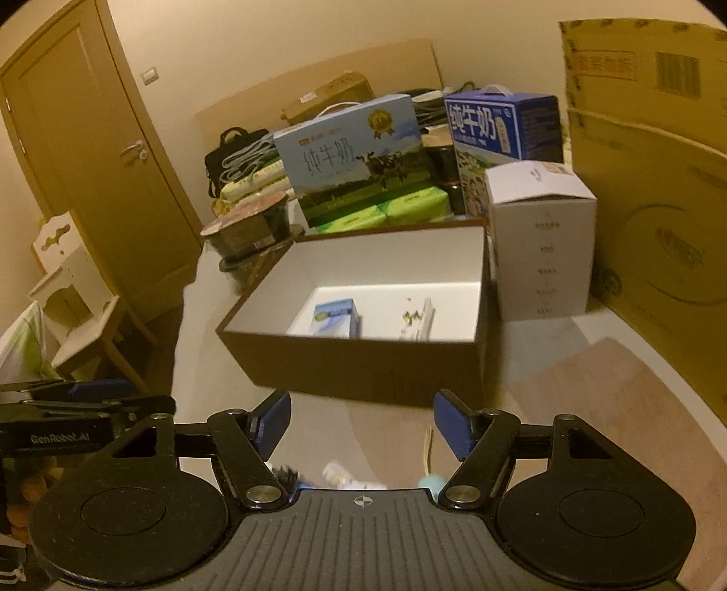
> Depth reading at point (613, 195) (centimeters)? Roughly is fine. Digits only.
32
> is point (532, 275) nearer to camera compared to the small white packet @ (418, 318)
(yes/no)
yes
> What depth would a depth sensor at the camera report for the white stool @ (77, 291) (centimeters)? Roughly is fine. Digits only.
109
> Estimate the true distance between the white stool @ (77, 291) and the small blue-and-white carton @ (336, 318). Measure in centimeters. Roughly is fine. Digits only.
135
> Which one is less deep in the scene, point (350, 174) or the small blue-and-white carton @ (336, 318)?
small blue-and-white carton @ (336, 318)
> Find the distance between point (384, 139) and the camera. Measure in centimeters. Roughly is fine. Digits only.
59
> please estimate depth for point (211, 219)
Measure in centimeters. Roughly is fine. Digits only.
172
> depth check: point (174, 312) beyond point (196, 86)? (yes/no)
yes
